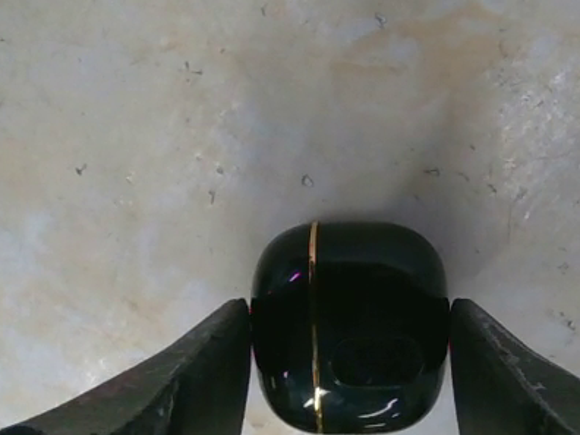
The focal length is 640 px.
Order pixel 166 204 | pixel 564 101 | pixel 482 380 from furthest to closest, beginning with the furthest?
pixel 166 204 → pixel 564 101 → pixel 482 380

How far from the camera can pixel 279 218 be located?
0.500 ft

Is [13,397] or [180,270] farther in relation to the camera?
[13,397]

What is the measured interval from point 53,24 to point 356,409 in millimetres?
106

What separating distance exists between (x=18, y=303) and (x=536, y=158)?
13.4cm

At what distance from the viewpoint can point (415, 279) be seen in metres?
0.134

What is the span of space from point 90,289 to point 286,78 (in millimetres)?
74

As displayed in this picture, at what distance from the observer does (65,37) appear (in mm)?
142

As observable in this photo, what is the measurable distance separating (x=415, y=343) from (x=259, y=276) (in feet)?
0.122

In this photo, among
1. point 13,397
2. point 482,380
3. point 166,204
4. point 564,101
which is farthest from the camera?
point 13,397

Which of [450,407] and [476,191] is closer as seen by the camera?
[476,191]

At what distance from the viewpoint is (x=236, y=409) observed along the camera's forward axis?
0.132m

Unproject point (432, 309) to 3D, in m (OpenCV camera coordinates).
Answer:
(0.031, 0.020, 0.135)

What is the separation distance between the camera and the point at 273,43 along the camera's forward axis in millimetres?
137

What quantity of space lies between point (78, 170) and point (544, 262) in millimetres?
113

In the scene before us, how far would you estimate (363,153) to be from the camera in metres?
0.144

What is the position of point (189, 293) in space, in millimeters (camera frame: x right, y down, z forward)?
(-25, 19, 164)

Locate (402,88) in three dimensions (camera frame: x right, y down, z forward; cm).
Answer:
(2.5, -2.8, 13.7)

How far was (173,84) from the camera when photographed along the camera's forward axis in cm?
14.3

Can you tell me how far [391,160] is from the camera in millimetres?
143

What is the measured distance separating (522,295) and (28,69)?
126 millimetres

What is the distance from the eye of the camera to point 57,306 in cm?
17.0

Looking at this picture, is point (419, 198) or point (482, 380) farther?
point (419, 198)
